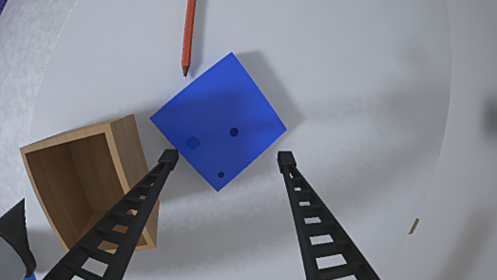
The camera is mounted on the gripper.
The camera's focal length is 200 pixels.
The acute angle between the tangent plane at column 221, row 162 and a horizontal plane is 0°.
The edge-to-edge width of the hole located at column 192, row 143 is 1.1 cm.
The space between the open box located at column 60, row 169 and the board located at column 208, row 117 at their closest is 1.6 cm.
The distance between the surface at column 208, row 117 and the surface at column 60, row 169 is 13.6 cm.
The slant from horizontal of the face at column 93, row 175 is 0°.
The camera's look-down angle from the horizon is 66°.
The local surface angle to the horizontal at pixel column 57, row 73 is 0°.
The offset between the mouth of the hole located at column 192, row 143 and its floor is 0.4 cm.
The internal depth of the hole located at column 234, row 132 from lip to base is 0.7 cm.
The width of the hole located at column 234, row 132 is 0.8 cm.
